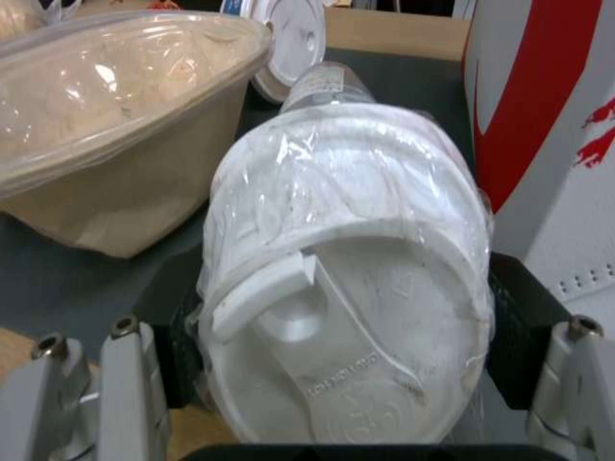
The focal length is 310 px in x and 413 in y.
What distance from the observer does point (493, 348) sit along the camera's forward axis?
0.096 meters

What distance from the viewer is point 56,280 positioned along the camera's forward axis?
17.2 cm

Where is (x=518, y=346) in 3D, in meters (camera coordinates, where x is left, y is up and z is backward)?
(-0.058, -0.024, -0.086)

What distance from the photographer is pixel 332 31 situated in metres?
0.478

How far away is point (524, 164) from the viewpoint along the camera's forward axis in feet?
0.435

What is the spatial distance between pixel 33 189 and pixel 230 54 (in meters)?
0.144

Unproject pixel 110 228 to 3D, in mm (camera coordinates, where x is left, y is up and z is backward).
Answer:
(99, 2, -157)

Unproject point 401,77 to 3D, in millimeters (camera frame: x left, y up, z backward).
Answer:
(-106, 131, -350)

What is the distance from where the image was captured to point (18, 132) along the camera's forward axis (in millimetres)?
189

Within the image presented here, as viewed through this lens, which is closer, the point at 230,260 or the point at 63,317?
the point at 230,260

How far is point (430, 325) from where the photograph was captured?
0.081 m

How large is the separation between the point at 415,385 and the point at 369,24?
507 millimetres

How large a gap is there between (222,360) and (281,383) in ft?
0.055

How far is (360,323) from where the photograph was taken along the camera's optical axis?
0.259 feet

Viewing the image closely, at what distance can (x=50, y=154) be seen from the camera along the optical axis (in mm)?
117

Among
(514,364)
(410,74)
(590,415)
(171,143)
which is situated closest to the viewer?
(590,415)

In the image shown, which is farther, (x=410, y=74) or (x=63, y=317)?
(x=410, y=74)

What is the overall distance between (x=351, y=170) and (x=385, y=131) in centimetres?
1.3

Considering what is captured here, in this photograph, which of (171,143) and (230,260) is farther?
(171,143)

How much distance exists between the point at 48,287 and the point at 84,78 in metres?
0.118

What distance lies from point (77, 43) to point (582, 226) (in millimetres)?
298

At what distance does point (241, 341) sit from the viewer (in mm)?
82

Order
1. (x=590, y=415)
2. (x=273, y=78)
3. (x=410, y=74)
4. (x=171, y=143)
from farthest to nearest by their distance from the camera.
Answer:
1. (x=410, y=74)
2. (x=273, y=78)
3. (x=171, y=143)
4. (x=590, y=415)
